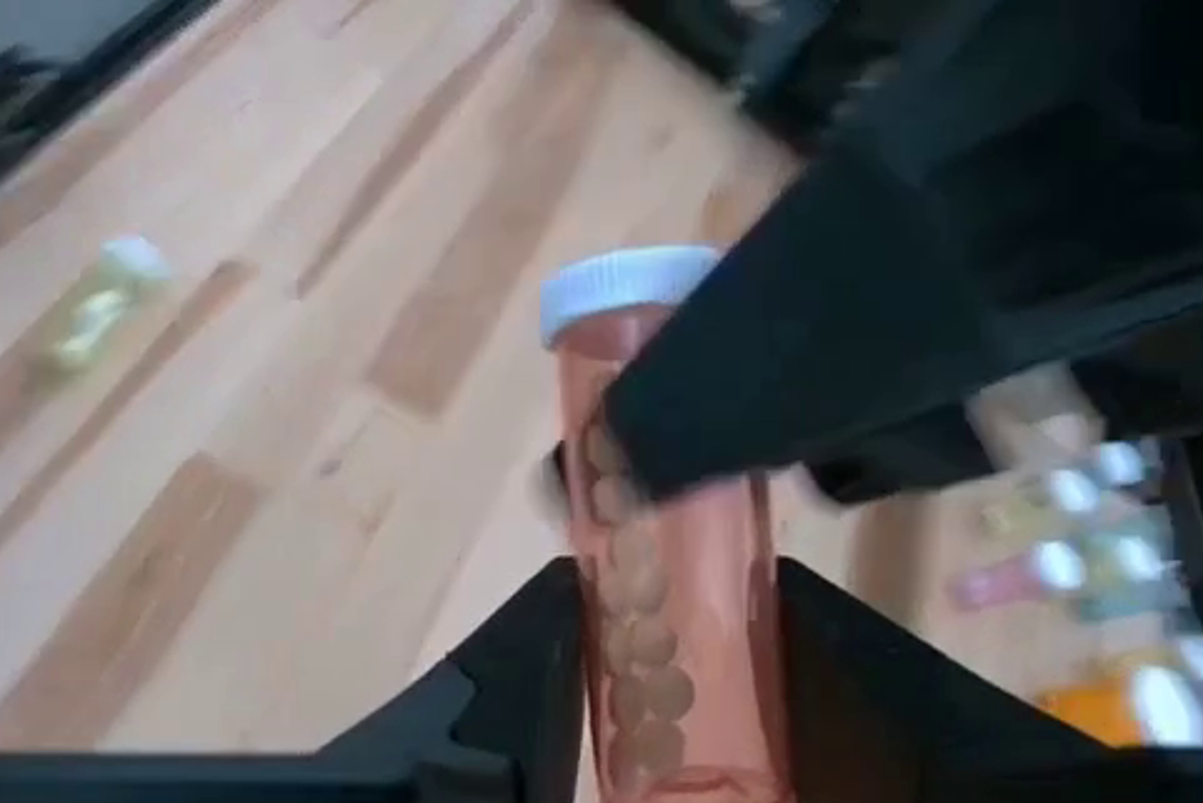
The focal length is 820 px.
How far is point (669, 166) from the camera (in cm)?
59.0
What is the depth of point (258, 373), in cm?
39.4
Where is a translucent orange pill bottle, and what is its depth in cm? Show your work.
Position in the image: (676, 559)
Endpoints: (578, 557), (769, 533)
Apparent span = sqrt((769 - 578)^2 + (557 - 533)^2) = 193 px
Actual span ≈ 2.2 cm
Depth = focal length * actual span / apparent span = 820 * 2.2 / 193 = 9.3 cm
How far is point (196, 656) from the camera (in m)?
0.334
